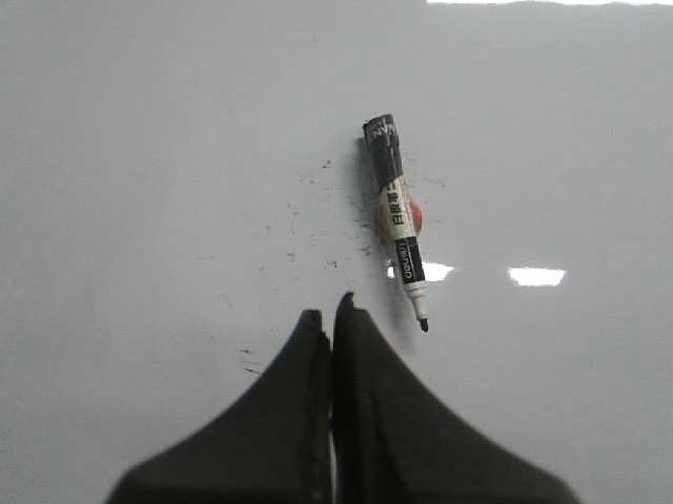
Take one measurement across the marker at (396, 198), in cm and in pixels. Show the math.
True size ≈ 12.9 cm
Edge pixels: (383, 116), (415, 315)
Size in the image = √((415 − 383)² + (315 − 116)²) = 202 px
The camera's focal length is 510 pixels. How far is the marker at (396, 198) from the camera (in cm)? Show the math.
Depth = focal length × true size ÷ size in the image = 510 × 12.9 ÷ 202 = 32.6 cm
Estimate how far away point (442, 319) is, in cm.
33.9
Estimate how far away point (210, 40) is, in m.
0.37
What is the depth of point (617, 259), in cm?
33.9
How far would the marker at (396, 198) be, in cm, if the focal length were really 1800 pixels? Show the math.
Depth = focal length × true size ÷ size in the image = 1800 × 12.9 ÷ 202 = 115.0 cm
